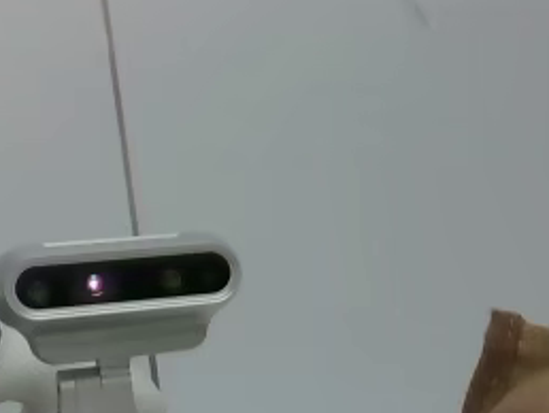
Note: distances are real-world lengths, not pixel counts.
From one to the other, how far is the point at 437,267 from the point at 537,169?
0.385ft

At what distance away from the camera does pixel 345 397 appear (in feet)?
3.200

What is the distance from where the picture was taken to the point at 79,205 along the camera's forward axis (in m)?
0.925

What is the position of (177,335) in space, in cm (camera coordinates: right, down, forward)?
(-4.1, 5.4, 54.3)

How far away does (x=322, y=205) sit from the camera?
0.977m

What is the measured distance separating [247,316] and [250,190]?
3.69 inches

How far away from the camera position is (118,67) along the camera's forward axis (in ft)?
3.075

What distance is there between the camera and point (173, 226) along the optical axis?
3.096 feet

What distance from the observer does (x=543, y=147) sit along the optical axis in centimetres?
103.2

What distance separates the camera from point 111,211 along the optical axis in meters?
0.931

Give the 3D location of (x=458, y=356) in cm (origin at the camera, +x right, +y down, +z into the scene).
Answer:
(14.5, 11.8, 100.3)

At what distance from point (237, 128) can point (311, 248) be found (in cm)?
10.6

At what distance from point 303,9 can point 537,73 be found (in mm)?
201

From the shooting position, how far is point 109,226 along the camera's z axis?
930 mm

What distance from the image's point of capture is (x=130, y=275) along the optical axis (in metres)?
0.524

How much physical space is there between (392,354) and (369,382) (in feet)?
0.093

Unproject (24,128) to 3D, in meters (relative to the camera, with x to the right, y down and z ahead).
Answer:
(-0.175, -0.054, 0.916)

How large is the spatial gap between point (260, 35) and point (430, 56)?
0.138 m
